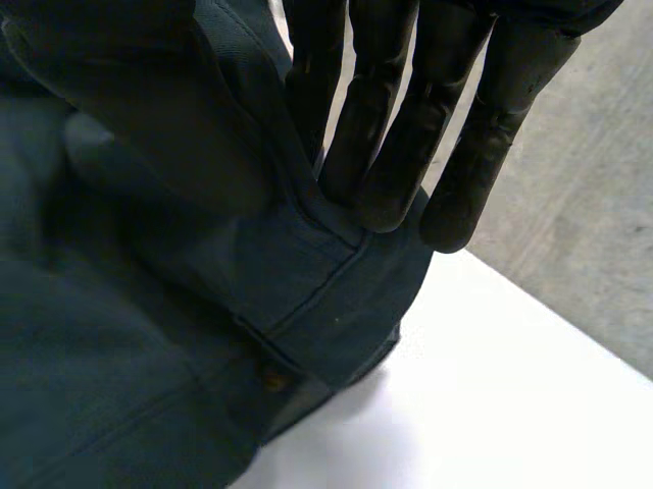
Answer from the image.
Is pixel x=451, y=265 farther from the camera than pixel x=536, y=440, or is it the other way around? Pixel x=451, y=265
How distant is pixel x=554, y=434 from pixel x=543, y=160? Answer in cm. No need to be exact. 40 cm
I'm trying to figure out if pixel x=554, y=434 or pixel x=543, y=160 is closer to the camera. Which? Pixel x=554, y=434
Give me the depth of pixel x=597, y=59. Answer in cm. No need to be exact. 54 cm
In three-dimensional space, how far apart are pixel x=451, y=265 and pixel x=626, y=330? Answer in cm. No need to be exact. 23 cm
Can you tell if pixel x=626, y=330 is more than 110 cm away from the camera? No
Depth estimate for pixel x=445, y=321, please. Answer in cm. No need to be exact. 45 cm
